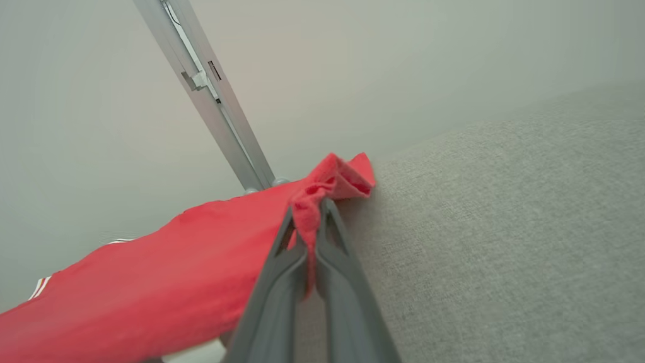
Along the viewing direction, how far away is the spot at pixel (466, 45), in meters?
roughly 0.555 meters
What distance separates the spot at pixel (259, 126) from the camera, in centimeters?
roughly 60.0 centimeters
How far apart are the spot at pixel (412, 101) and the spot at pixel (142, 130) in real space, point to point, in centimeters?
roughly 52.1 centimeters
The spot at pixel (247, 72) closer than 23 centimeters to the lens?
no
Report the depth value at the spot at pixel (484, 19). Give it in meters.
roughly 0.537 meters
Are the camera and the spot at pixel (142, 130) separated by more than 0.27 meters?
yes
